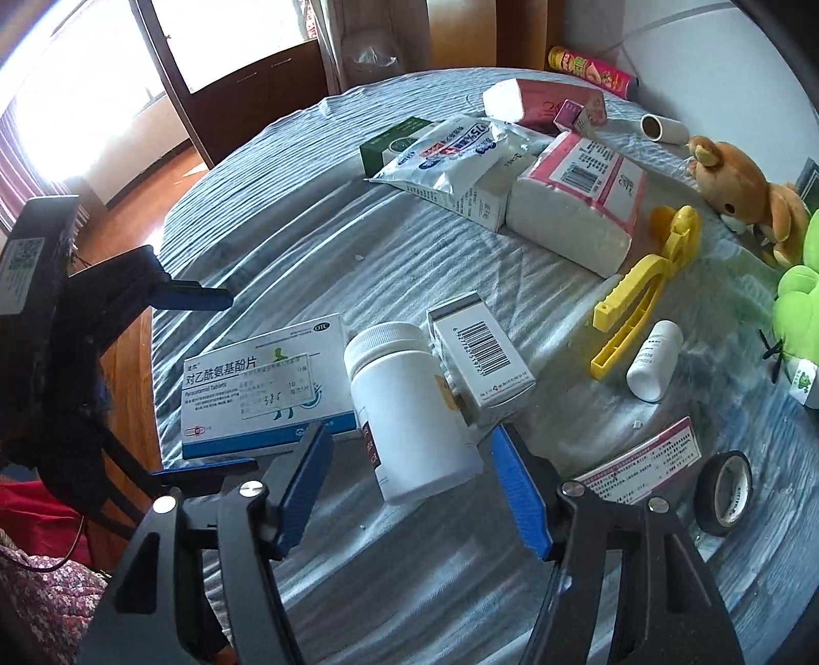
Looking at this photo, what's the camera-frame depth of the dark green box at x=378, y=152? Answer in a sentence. In this image, the depth of the dark green box at x=378, y=152 is roughly 8.9in.
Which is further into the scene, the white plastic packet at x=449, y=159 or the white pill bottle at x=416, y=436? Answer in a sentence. In terms of distance to the camera, between the white plastic packet at x=449, y=159 and the white pill bottle at x=416, y=436 the larger belongs to the white plastic packet.
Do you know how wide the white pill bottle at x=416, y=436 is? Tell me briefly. The width of the white pill bottle at x=416, y=436 is 1.6in.
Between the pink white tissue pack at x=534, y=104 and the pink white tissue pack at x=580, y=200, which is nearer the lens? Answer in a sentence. Between the pink white tissue pack at x=580, y=200 and the pink white tissue pack at x=534, y=104, the lens is nearest to the pink white tissue pack at x=580, y=200.
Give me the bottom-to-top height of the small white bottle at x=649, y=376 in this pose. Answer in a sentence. As it sits, the small white bottle at x=649, y=376 is 0.9in tall.
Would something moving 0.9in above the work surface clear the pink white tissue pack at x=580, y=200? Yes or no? No
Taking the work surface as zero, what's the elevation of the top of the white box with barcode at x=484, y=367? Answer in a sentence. The top of the white box with barcode at x=484, y=367 is 1.3in above the work surface.
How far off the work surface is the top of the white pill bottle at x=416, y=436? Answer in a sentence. The top of the white pill bottle at x=416, y=436 is 1.8in above the work surface.
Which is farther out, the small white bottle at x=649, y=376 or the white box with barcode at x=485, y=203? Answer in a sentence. Between the white box with barcode at x=485, y=203 and the small white bottle at x=649, y=376, the one that lies farther from the camera is the white box with barcode.
